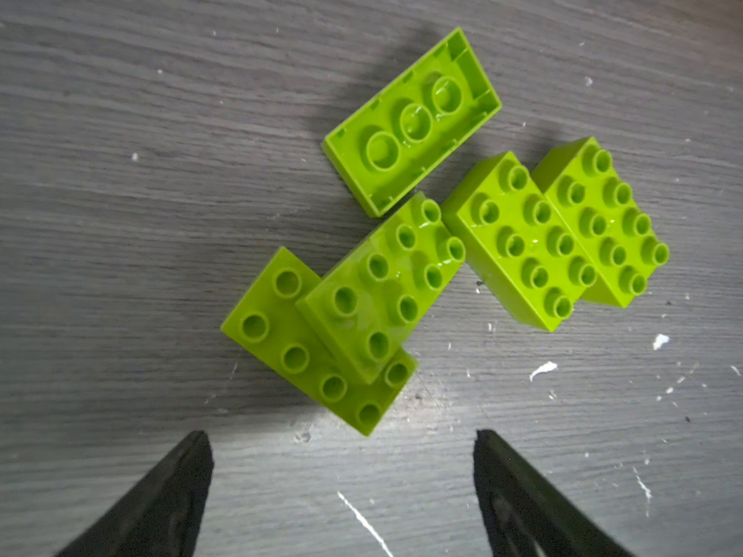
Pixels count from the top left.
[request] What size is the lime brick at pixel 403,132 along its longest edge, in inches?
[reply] 2.6 in
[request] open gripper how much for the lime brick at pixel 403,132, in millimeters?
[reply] 32 mm
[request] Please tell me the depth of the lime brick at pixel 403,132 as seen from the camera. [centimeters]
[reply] 11.3 cm
